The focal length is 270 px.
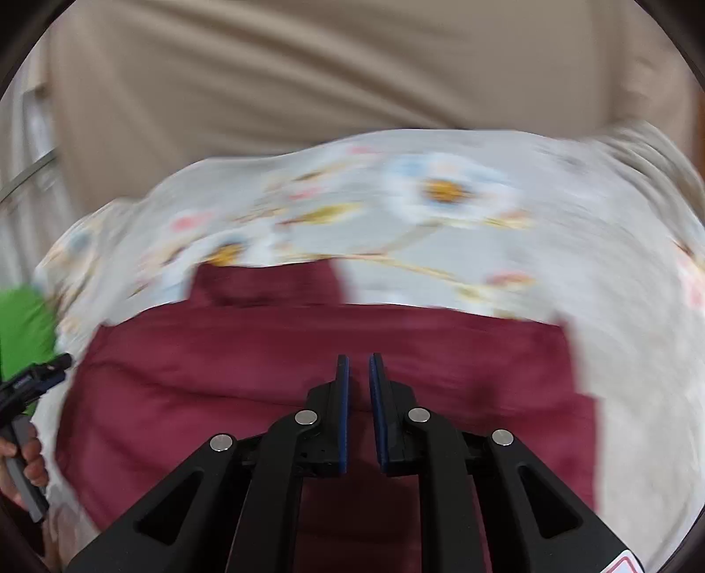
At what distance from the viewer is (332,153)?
451 mm

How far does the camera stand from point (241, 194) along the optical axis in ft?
1.548

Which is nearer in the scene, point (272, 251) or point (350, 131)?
point (272, 251)

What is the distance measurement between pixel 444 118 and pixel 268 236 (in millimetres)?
360

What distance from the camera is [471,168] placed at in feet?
1.090

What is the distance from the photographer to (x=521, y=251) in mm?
244

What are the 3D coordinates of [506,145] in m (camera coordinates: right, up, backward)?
(0.263, 0.258, -0.357)

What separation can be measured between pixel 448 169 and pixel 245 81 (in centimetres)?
37.9

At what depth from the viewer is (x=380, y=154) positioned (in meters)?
0.396

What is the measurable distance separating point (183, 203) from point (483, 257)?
1.825 feet

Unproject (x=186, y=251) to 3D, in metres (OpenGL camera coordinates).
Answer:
(-0.293, 0.080, -0.408)

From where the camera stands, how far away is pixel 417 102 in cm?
36.2

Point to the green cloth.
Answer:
[24, 322]

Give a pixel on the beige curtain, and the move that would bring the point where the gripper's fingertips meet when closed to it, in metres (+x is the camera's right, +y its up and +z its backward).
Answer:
(353, 66), offset (-0.001, 0.398, -0.184)

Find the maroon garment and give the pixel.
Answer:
[220,388]

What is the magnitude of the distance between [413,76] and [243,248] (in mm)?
384

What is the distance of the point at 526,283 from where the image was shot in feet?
0.728

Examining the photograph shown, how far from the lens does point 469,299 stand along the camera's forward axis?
23.0 cm

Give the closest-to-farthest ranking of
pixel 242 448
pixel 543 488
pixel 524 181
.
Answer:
1. pixel 543 488
2. pixel 242 448
3. pixel 524 181

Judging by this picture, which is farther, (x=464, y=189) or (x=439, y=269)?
(x=464, y=189)

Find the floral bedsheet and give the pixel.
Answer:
(441, 229)
